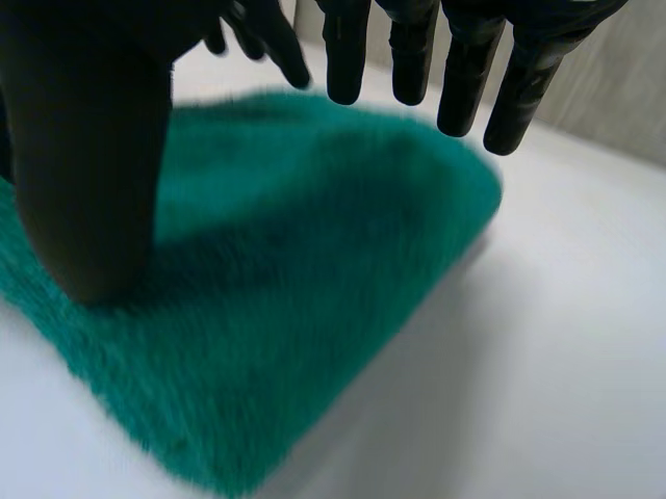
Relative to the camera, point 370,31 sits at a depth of 74.7cm.
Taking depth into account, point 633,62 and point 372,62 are 41.2cm apart.
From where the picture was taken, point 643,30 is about 48.7cm away.
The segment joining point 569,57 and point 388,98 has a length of 24.7cm.
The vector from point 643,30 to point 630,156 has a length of 14.8cm.
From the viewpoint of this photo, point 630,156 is 52.8cm away.
